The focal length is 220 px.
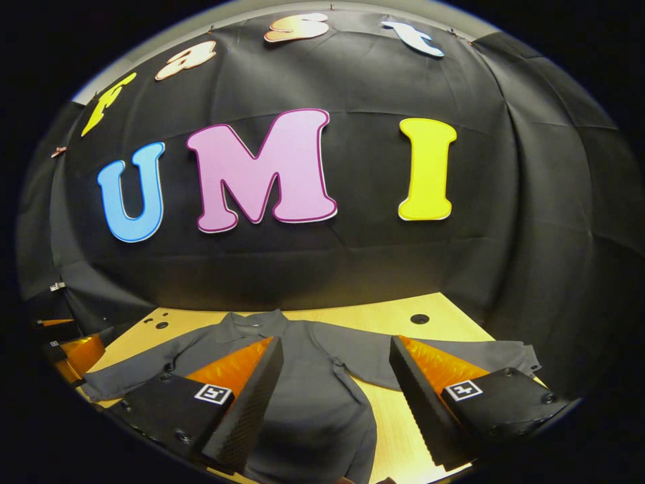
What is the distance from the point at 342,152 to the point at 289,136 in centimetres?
13.4

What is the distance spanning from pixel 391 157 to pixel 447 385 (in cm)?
52.9

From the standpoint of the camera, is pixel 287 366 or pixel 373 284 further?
pixel 373 284

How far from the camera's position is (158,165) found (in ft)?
1.365

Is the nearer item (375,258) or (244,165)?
(244,165)

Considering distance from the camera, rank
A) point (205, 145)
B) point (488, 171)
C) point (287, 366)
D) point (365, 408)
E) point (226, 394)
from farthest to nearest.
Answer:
point (488, 171), point (205, 145), point (287, 366), point (365, 408), point (226, 394)

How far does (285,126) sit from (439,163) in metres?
0.406

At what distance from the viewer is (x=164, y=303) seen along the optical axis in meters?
0.631

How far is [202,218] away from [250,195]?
0.147 m

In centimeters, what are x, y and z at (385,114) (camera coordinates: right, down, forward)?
(15.4, -36.5, 43.8)

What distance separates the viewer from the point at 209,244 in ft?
1.719

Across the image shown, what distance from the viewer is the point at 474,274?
59.8cm

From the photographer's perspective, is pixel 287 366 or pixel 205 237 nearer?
pixel 287 366

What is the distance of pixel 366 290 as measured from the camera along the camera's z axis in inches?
24.45

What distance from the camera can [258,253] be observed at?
1.790ft

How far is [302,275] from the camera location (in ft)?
1.927

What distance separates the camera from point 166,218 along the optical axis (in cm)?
47.5

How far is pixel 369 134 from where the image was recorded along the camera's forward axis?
45.5 cm

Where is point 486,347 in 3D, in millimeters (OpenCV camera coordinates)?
(358, 262, 316)

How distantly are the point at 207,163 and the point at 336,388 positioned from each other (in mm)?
623

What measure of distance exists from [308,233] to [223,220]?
0.220 m

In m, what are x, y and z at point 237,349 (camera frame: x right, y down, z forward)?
(-0.219, 0.305, 0.454)

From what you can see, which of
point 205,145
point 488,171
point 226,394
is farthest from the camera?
point 488,171
